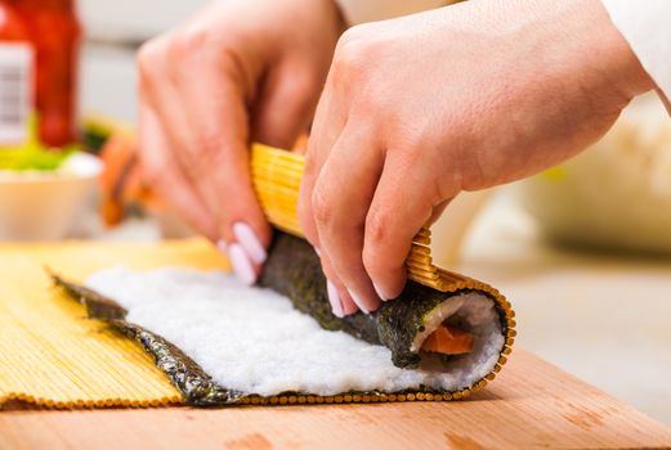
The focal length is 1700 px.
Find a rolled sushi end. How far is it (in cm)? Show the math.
Pixel: (437, 316)
Opposite edges: (378, 318), (504, 345)
Size in the image = √((504 - 378)² + (345 - 318)²) = 129 px
Actual size ≈ 4.8 cm
Distance = focal length × actual size / size in the image = 1700 × 4.8 / 129 = 63.3 cm
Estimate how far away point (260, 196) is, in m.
0.796
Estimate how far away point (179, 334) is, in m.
0.670
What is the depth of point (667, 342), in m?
0.797
